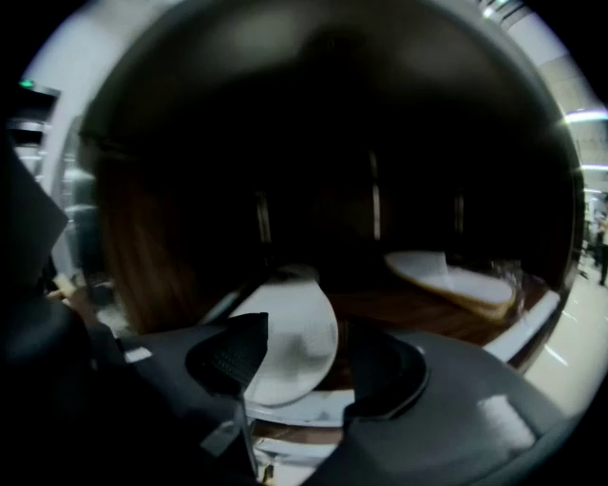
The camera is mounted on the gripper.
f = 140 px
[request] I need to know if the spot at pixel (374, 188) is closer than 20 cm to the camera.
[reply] No.
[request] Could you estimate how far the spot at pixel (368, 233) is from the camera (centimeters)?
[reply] 40.9 cm.
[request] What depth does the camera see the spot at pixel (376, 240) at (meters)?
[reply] 0.414 m.
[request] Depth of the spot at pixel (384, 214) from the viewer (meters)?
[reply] 0.397 m.
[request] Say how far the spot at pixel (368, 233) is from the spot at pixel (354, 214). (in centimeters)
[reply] 7.1 cm.
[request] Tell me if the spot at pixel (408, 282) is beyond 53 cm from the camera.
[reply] No.
